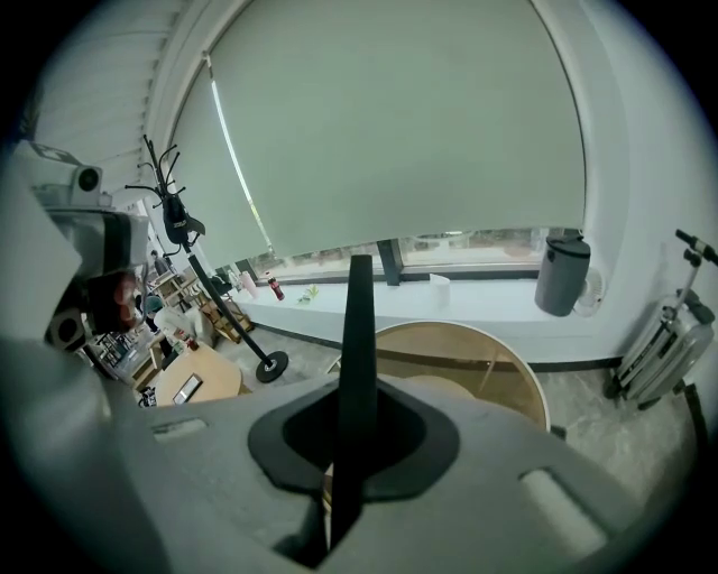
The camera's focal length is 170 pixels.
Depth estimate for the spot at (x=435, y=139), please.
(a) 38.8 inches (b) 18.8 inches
(b) 18.8 inches
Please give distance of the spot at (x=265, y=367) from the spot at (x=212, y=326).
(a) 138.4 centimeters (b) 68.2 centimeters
(a) 138.4 centimeters
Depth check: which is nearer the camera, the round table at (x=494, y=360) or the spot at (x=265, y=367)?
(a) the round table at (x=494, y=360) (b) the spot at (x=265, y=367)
(a) the round table at (x=494, y=360)
